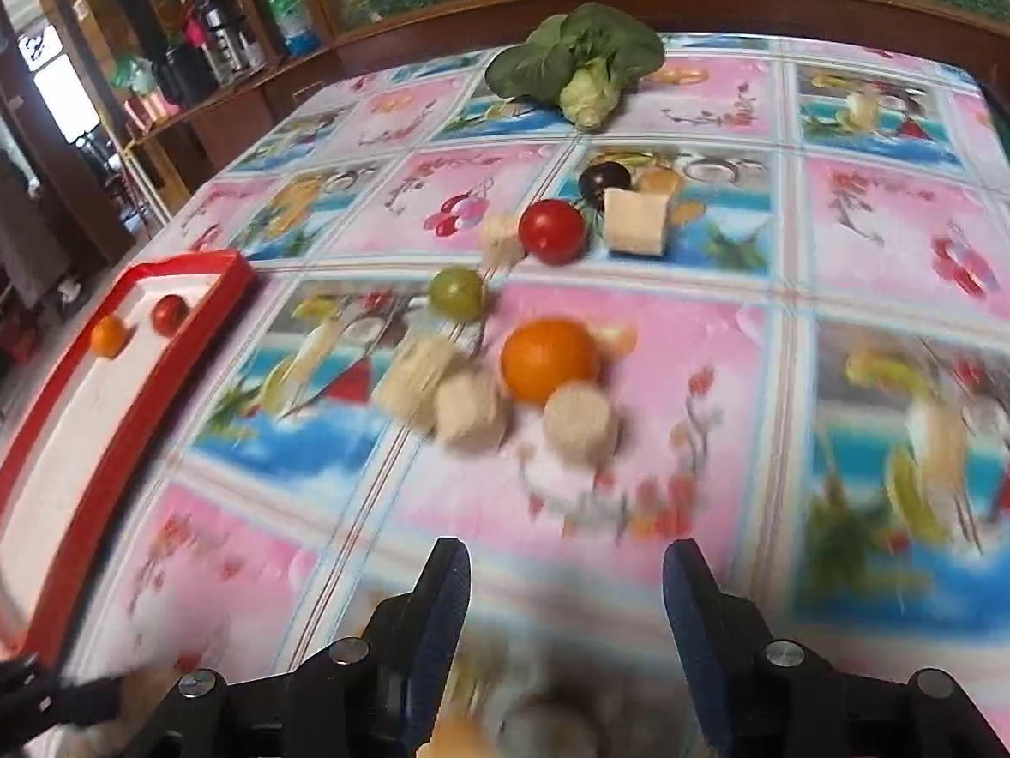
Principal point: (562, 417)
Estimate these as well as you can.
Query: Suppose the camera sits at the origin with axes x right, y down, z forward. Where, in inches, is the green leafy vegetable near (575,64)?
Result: (0.4, -9.6, 12.3)
